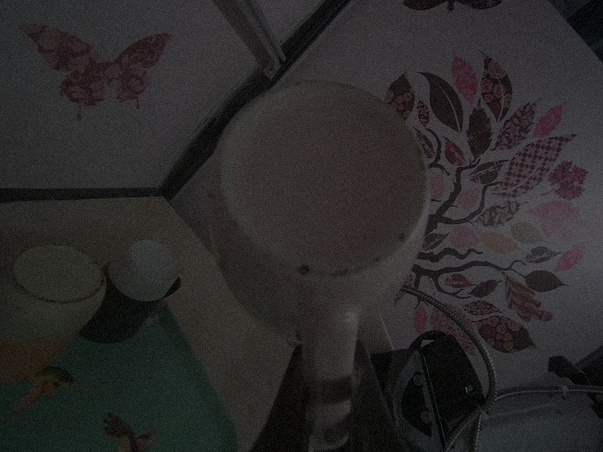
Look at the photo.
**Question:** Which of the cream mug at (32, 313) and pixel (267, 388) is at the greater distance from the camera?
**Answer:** Pixel (267, 388).

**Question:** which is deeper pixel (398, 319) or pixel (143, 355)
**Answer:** Pixel (398, 319) sits farther back.

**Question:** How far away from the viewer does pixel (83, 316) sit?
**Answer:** Estimated at 10.6 in.

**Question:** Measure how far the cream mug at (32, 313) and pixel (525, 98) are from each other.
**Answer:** Roughly 34.5 in.

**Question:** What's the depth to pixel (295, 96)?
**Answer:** It's about 2.9 in away.

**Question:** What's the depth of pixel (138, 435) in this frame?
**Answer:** Roughly 12.4 in.

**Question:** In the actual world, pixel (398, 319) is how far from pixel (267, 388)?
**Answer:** Close to 14.5 in.

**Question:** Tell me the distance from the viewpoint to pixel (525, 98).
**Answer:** Close to 21.1 in.

